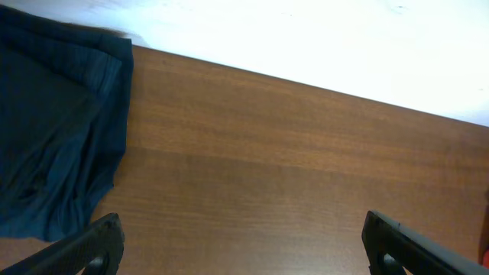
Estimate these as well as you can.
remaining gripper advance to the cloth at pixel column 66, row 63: 230 millimeters
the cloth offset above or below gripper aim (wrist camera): 23 millimeters up
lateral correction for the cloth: 212 millimeters to the left
